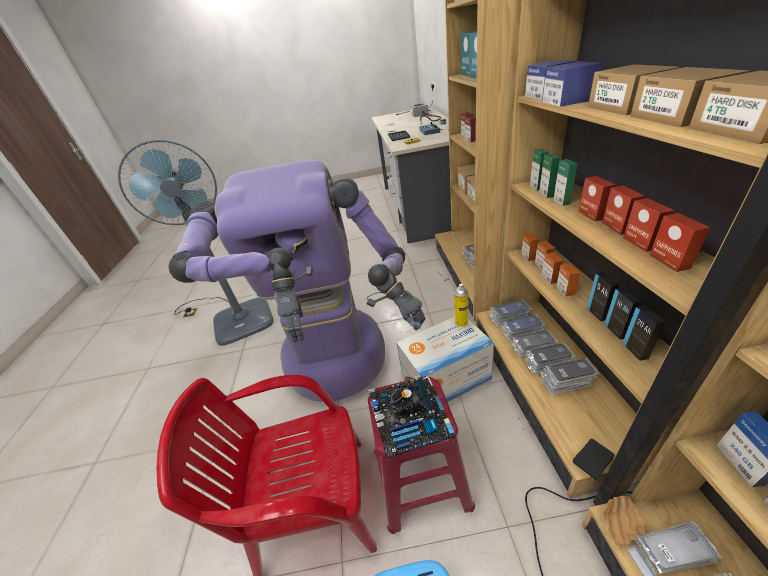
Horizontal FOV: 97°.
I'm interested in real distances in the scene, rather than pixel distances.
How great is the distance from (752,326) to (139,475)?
86.37 inches

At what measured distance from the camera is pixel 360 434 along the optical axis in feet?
5.201

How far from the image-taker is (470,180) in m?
2.157

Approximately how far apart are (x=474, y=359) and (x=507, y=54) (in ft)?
4.065

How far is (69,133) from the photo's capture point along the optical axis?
10.323 feet

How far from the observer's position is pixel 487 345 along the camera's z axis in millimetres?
1565

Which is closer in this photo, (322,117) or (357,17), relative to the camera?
(357,17)

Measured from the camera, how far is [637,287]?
119.6cm

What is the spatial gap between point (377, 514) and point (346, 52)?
4215 millimetres

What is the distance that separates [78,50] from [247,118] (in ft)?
5.343

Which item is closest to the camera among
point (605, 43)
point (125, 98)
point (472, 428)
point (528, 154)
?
point (605, 43)

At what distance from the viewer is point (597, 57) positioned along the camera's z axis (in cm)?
115.6

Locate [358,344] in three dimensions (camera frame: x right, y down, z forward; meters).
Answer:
(-0.128, 0.284, 1.723)

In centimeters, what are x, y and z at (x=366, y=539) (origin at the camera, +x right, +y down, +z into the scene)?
(-5.9, 84.6, 115.2)

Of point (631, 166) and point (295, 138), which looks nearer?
point (631, 166)

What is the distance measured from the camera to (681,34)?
2.877 ft

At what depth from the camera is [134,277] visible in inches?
124.64

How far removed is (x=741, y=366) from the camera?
2.357ft

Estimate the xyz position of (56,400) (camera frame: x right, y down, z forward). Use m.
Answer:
(-1.952, 0.670, 2.041)

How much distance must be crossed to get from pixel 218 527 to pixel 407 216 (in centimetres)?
232.1

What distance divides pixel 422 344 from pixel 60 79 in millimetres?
4348

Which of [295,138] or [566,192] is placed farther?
[295,138]

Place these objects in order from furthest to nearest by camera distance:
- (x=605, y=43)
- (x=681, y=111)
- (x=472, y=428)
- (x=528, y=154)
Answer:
(x=472, y=428), (x=528, y=154), (x=605, y=43), (x=681, y=111)
